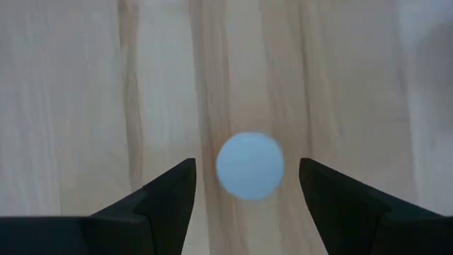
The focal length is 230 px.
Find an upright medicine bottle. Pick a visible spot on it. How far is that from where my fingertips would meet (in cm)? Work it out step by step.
Where the fingertips would meet: pixel (249, 169), depth ≈ 11.0 cm
Upright medicine bottle: pixel (249, 165), depth ≈ 9.0 cm
Ahead = object depth - fingertip depth = 9.0 - 11.0 = -2.0 cm
Right of the fingertips ≈ -0.2 cm
Down from the fingertips ≈ -0.5 cm
Distance = sqrt(ahead^2 + right^2 + down^2) = sqrt((-2.0)^2 + (-0.2)^2 + (-0.5)^2) = 2.1 cm
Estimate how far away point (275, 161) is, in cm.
9.0
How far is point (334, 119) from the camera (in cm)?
15.1
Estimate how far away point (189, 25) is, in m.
0.151
